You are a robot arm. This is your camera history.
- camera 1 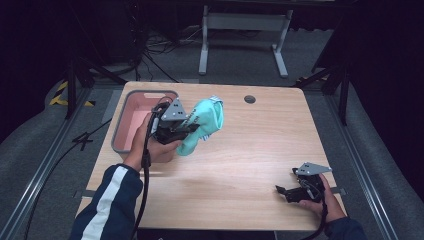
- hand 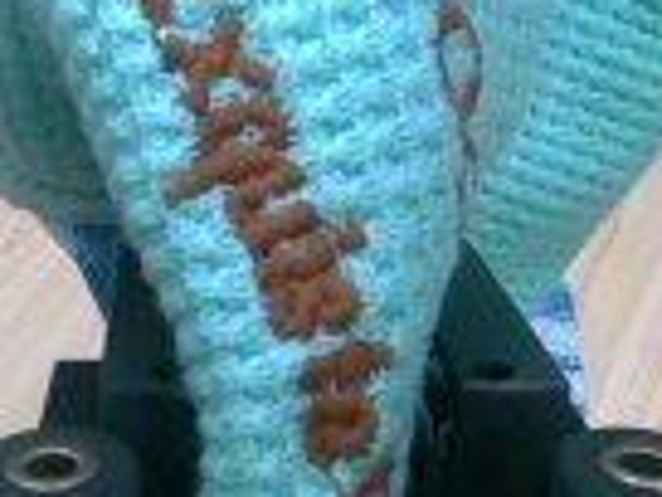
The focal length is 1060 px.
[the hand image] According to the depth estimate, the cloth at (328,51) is 3 inches from the camera.
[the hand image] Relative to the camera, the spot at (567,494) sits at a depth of 3 inches.
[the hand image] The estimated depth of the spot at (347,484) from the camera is 3 inches.
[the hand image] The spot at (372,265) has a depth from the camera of 3 inches.
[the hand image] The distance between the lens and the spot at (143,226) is 3 inches.
